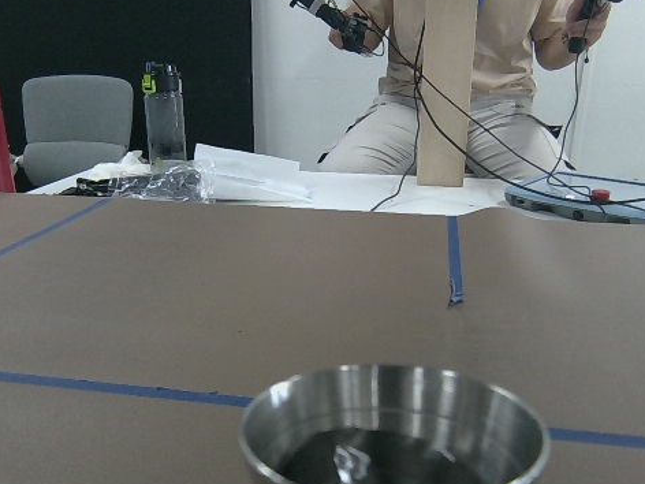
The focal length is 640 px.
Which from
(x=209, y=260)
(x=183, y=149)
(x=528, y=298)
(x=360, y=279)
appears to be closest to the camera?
(x=528, y=298)

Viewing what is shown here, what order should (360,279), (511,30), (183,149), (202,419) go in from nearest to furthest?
(202,419), (360,279), (183,149), (511,30)

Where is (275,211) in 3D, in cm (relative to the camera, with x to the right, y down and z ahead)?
(-5.2, -3.4, 70.7)

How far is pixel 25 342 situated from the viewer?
1.339 feet

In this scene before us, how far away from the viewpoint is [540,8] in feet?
5.141

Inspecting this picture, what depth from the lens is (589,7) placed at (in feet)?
3.993

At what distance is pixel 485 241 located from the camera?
1.999ft

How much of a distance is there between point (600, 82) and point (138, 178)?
1.980m

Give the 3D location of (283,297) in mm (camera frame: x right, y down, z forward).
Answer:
(-29, 42, 477)

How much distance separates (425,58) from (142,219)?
0.742 metres

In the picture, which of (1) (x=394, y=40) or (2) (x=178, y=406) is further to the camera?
(1) (x=394, y=40)

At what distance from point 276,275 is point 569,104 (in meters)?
2.230

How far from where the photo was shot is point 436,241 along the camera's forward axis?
0.609m

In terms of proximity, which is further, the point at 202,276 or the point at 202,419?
the point at 202,276

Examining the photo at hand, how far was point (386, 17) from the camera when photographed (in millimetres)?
1734

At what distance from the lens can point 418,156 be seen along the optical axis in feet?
4.199

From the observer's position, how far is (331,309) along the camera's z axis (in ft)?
1.496

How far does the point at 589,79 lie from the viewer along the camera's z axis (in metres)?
2.409

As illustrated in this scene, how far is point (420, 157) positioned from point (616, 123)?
4.969 feet

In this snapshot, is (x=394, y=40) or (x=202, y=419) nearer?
(x=202, y=419)

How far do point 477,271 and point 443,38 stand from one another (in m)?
0.793

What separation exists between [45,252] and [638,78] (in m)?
2.380

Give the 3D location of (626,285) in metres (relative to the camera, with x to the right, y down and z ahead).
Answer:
(0.242, 0.034, 0.503)
